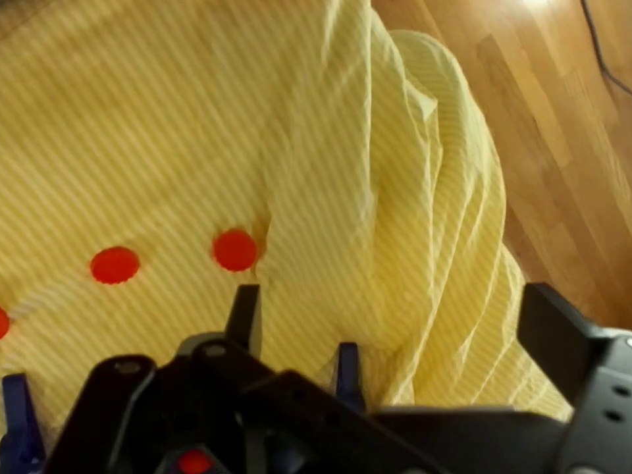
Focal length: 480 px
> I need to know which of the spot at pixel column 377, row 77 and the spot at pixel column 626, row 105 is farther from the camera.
The spot at pixel column 626, row 105.
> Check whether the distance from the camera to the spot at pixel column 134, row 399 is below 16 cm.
Yes.
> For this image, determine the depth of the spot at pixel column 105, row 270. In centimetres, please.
33.9 cm.
